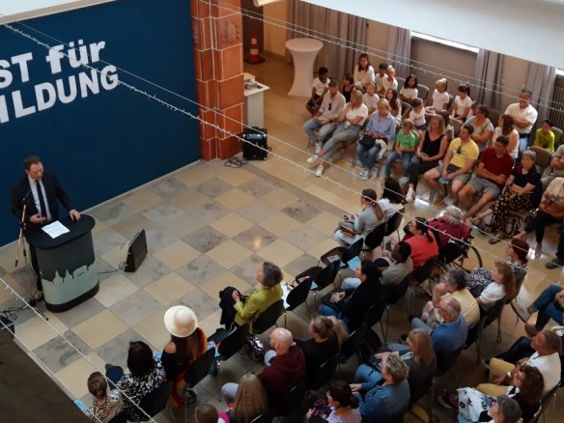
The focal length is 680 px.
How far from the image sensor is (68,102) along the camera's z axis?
7281 mm

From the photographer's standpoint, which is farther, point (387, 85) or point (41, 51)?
point (387, 85)

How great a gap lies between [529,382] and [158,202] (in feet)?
16.4

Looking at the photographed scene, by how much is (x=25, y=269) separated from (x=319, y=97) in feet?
15.6

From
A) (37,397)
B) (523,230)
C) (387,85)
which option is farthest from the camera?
(387,85)

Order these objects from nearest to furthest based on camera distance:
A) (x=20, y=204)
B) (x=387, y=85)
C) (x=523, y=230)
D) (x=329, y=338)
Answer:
(x=329, y=338)
(x=20, y=204)
(x=523, y=230)
(x=387, y=85)

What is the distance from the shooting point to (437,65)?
1025cm

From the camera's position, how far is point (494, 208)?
290 inches

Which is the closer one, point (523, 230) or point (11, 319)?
point (11, 319)

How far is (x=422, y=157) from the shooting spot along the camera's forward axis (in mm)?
8030

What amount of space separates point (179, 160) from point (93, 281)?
103 inches

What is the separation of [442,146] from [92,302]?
423cm

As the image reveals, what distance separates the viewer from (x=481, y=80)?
31.5ft

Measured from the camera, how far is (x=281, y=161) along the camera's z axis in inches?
356

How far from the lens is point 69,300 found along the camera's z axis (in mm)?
6385

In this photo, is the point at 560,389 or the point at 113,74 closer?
the point at 560,389

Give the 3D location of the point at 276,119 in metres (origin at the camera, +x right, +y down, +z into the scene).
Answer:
(-0.08, -1.38, 10.21)

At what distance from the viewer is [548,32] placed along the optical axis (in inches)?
179

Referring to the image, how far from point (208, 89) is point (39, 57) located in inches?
86.3

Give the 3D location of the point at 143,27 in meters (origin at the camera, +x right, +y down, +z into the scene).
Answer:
(-1.54, -2.05, 7.66)

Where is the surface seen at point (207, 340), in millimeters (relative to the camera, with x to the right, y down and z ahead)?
(-587, 1013, 5388)

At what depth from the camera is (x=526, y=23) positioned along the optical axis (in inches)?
183

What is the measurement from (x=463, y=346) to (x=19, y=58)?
4.89m
